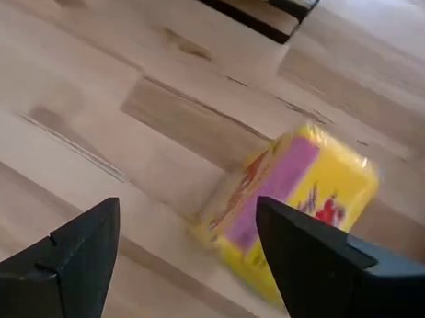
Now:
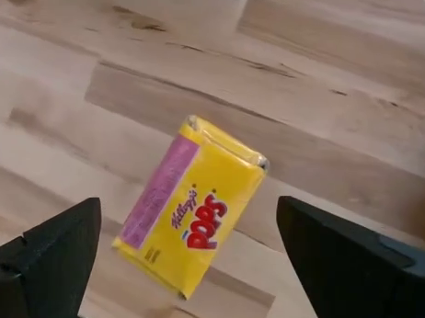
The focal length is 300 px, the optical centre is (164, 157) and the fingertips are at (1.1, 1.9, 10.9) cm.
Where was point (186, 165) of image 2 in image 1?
[307, 165]
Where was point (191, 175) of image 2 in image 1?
[313, 174]
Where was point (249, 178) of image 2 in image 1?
[365, 185]
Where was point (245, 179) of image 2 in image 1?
[361, 185]
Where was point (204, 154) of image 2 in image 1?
[324, 158]
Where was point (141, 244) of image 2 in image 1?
[250, 244]
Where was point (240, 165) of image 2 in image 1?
[357, 172]
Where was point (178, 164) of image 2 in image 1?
[299, 163]
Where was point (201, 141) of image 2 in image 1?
[320, 144]
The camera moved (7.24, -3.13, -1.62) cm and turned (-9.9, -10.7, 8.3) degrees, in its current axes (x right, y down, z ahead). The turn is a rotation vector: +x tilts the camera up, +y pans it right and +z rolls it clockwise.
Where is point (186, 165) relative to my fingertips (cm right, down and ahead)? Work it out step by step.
Match in image 1: (307, 165)
Lens distortion: small
With the camera's turn undone = (307, 165) rotated by (9.9, 10.7, -8.3) degrees = (382, 82)
Parallax in x = 382 − 186 = 196 px
Pixels from centre = 382 − 164 = 218 px
Depth = (focal length × move right − pixels from centre × move ahead) / parallax = (300 × 7.24 − 218 × (-1.62)) / 196 = (2172 − (-353.16)) / 196 = 2525.16 / 196 = 12.9 cm
Right of the camera = (x − centre x) × depth / focal length = (186 − 164) × 12.9 / 300 = 0.9 cm
Down from the camera = (y − centre y) × depth / focal length = (165 − 157) × 12.9 / 300 = 0.3 cm
From the fingertips = (right, down, depth) − fingertips = (0.9, 0.3, 12.9) − (1.1, 1.9, 10.9) = (-0.2, -1.6, 2.0) cm
Would closing now pinch that exact spot? no
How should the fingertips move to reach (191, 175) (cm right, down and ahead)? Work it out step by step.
Match in image 1: (313, 174)
Lens distortion: small
With the camera's turn undone = (313, 174) rotated by (9.9, 10.7, -8.3) degrees = (390, 92)
Parallax in x = 390 − 191 = 199 px
Pixels from centre = 390 − 164 = 226 px
Depth = (focal length × move right − pixels from centre × move ahead) / parallax = (300 × 7.24 − 226 × (-1.62)) / 199 = (2172 − (-366.12)) / 199 = 2538.12 / 199 = 12.8 cm
Right of the camera = (x − centre x) × depth / focal length = (191 − 164) × 12.8 / 300 = 1.2 cm
Down from the camera = (y − centre y) × depth / focal length = (175 − 157) × 12.8 / 300 = 0.8 cm
From the fingertips = (right, down, depth) − fingertips = (1.2, 0.8, 12.8) − (1.1, 1.9, 10.9) = (0.1, -1.1, 1.9) cm
Would closing now pinch that exact spot? no
